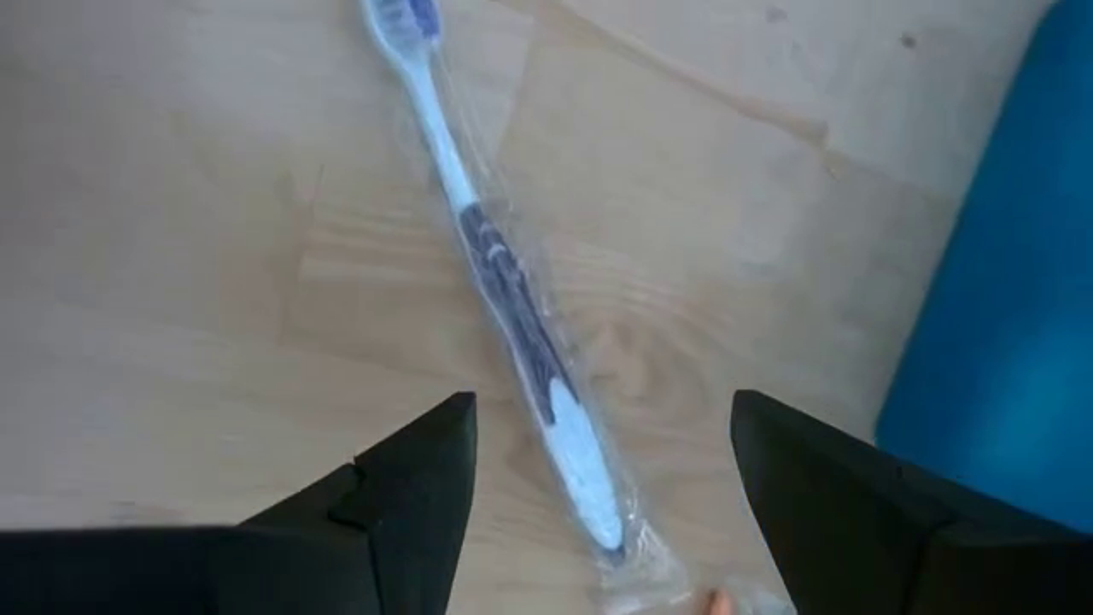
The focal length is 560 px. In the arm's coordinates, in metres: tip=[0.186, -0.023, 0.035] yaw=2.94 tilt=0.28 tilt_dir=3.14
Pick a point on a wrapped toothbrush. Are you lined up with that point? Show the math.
Wrapped toothbrush: pixel (504, 281)
Where the gripper would land: (549, 345)
Offset right in the picture ~ -0.011 m
Offset up in the picture ~ 0.017 m
Picture right, in the arm's axes = (cos(yaw), sin(yaw)) = (cos(2.94), sin(2.94)) = (-0.980, 0.200)
Picture up, in the arm's axes = (-sin(yaw), cos(yaw)) = (-0.200, -0.980)
Move = offset right * picture right + offset up * picture up = -0.011 * (-0.980, 0.200) + 0.017 * (-0.200, -0.980) = (0.007, -0.019) m
Target = tip + move = (0.186, -0.023) + (0.007, -0.019) = (0.193, -0.042) m
Distance to move = sqrt(0.007**2 + (-0.019)**2) = 0.02025 m
Lined up (within 0.02 m)? 0.02025 >= 0.02, so no
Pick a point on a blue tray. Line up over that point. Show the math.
Blue tray: pixel (1025, 257)
Where the gripper would land: (549, 345)
Offset right in the picture ~ 0.140 m
Offset up in the picture ~ 0.018 m
Picture right, in the arm's axes = (cos(yaw), sin(yaw)) = (cos(2.94), sin(2.94)) = (-0.980, 0.200)
Picture up, in the arm's axes = (-sin(yaw), cos(yaw)) = (-0.200, -0.980)
Move = offset right * picture right + offset up * picture up = 0.140 * (-0.980, 0.200) + 0.018 * (-0.200, -0.980) = (-0.141, 0.010) m
Target = tip + move = (0.186, -0.023) + (-0.141, 0.010) = (0.045, -0.013) m
Distance to move = sqrt((-0.141)**2 + 0.010**2) = 0.141 m
Already lined up (within 0.02 m)? 0.141 >= 0.02, so no
